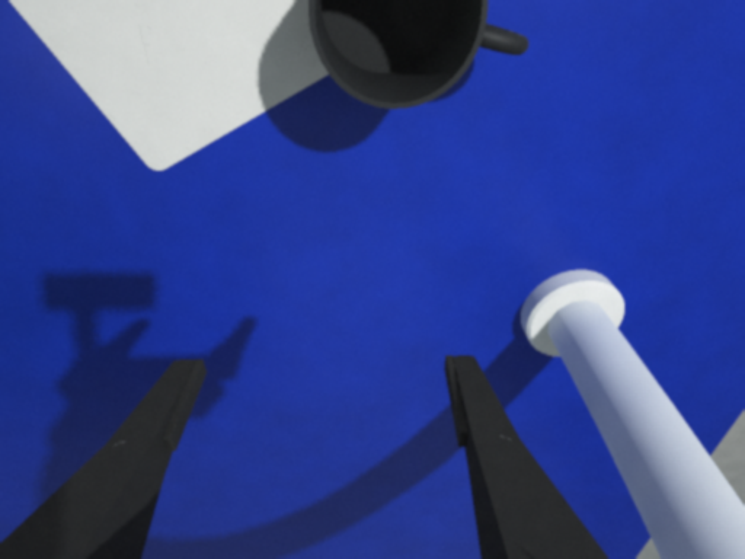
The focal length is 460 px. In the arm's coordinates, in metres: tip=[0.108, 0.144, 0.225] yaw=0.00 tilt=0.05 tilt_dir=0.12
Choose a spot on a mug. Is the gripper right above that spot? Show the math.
Mug: at (403, 45)
Spot straight below the gripper: (334, 132)
Offset right in the image ≈ 0.050 m
Offset up in the image ≈ 0.056 m
Image right, in the arm's axes = (cos(yaw), sin(yaw)) = (cos(0.00), sin(0.00)) = (1.000, 0.000)
Image up, in the arm's axes = (-sin(yaw), cos(yaw)) = (0.000, 1.000)
Move = offset right × image right + offset up × image up = 0.050 × (1.000, 0.000) + 0.056 × (0.000, 1.000) = (0.050, 0.056) m
Goal = tip + move = (0.108, 0.144) + (0.050, 0.056) = (0.158, 0.200) m
Distance to move = √(0.050² + 0.056²) = 0.075 m
Lined up (within 0.02 m)? 0.075 ≥ 0.02, so no
